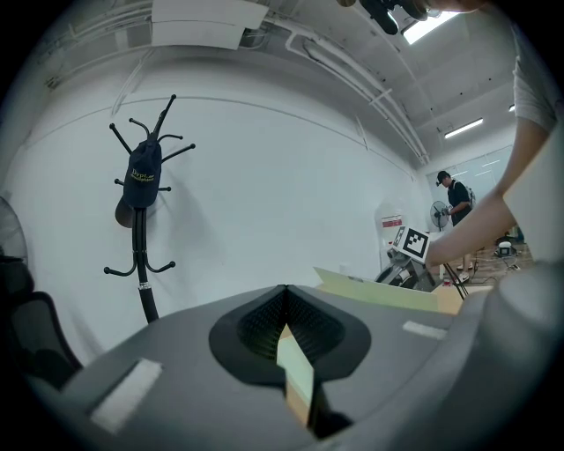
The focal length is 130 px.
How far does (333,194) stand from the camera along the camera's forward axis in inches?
39.67

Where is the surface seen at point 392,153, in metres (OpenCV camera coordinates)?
(2.208, -1.397, 2.072)

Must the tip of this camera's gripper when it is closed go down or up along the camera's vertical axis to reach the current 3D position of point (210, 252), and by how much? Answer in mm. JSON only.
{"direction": "down", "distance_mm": 91}

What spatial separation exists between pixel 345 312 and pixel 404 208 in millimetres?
1537

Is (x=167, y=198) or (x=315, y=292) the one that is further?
(x=167, y=198)

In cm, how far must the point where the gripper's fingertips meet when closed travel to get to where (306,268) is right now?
73.7

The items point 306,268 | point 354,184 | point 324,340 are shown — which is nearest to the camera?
point 324,340

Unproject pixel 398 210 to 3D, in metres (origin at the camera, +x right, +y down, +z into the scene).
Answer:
(1.114, -0.111, 1.051)

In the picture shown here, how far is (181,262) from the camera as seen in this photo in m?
0.515

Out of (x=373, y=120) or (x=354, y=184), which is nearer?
(x=354, y=184)

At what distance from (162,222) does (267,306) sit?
2.308ft

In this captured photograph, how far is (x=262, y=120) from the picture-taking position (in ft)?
2.725

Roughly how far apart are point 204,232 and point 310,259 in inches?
24.85

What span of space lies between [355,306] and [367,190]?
1.504 meters

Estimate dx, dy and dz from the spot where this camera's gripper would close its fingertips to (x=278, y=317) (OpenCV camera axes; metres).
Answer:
(-0.012, 0.023, -0.016)

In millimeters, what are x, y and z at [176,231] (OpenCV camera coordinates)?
(-503, 42, 528)

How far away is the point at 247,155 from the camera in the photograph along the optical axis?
742 mm

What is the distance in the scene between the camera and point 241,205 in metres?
0.688

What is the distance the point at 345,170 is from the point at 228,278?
49.62 inches

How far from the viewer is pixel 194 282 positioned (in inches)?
20.72

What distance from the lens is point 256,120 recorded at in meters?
0.812

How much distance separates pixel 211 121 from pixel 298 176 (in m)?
0.689

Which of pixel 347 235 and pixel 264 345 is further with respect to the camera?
pixel 347 235

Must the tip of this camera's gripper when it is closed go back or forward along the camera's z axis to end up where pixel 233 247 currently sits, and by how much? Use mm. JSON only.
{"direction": "forward", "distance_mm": 525}

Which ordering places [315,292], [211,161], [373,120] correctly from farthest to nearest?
[373,120] > [211,161] > [315,292]

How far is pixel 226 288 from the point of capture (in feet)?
1.927

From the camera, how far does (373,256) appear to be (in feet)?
3.740
